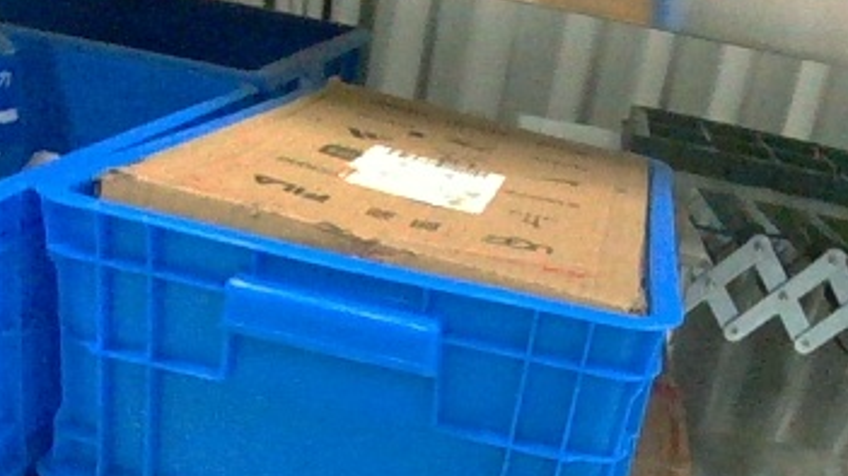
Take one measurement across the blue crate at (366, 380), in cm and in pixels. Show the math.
True span ≈ 30.1 cm
Edges: (64, 380), (651, 380)
Span in pixels = 651 - 64 = 587 px
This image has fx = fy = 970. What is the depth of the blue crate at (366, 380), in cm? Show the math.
Distance = focal length · true span / span in pixels = 970 · 30.1 / 587 = 49.7 cm
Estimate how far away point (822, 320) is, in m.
1.430
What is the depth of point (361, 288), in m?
0.456
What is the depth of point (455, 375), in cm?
47.2
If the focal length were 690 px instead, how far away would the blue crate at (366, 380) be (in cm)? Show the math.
Distance = focal length · true span / span in pixels = 690 · 30.1 / 587 = 35.4 cm
